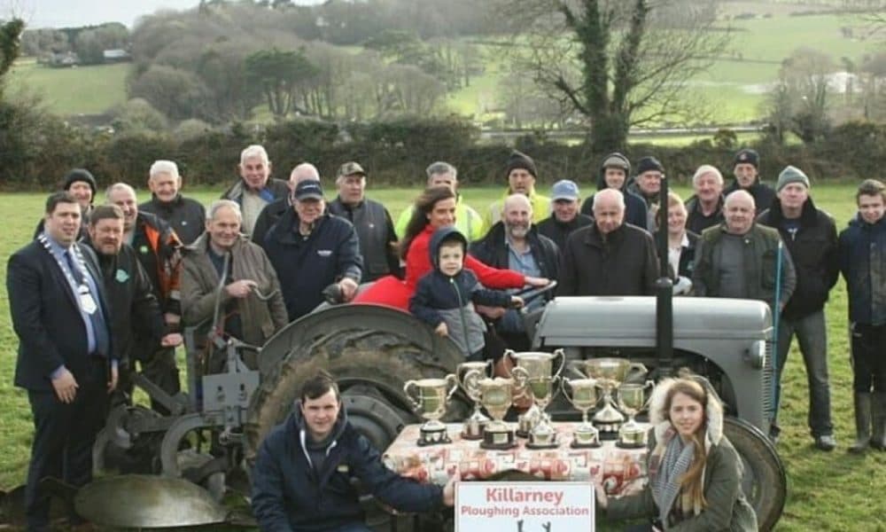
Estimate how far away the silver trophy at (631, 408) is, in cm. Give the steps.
Edges: (635, 382), (628, 448)
Physical size ≈ 26.2 cm
Size in the image = sqrt((635 - 628)^2 + (448 - 382)^2) = 66 px
Focal length ≈ 1140 px
Distance = focal length * physical size / size in the image = 1140 * 26.2 / 66 = 452.5 cm
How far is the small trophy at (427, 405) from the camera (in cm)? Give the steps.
Edges: (430, 378), (430, 445)
Physical size ≈ 27.1 cm
Size in the image = 445 - 378 = 67 px
Distance = focal length * physical size / size in the image = 1140 * 27.1 / 67 = 461.1 cm
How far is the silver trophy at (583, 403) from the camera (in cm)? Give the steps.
Edges: (579, 378), (583, 448)
Physical size ≈ 28.0 cm
Size in the image = sqrt((583 - 579)^2 + (448 - 378)^2) = 70 px
Distance = focal length * physical size / size in the image = 1140 * 28.0 / 70 = 456.0 cm
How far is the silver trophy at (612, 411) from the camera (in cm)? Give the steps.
Edges: (624, 358), (624, 446)
Physical size ≈ 36.1 cm
Size in the image = 446 - 358 = 88 px
Distance = focal length * physical size / size in the image = 1140 * 36.1 / 88 = 467.7 cm
